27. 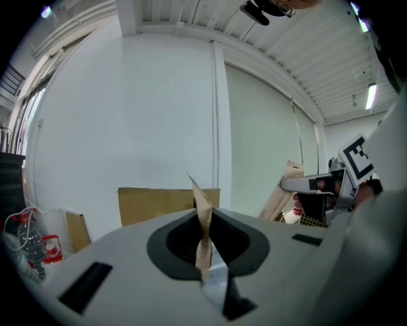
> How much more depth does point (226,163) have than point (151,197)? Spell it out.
one hundred forty-six millimetres
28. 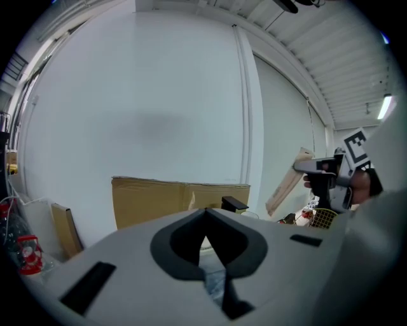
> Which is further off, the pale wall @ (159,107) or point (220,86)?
point (220,86)
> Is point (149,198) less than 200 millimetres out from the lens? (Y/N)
N
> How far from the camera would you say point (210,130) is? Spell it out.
four hundred twenty-one millimetres
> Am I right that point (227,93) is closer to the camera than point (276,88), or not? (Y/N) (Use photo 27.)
Y
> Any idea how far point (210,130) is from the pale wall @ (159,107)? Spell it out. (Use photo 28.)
two hundred forty-five millimetres
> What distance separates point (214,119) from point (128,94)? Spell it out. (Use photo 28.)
four hundred twenty-three millimetres
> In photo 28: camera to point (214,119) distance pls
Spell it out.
four hundred twenty-seven millimetres
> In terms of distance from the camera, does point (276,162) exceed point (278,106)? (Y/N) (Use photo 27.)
N
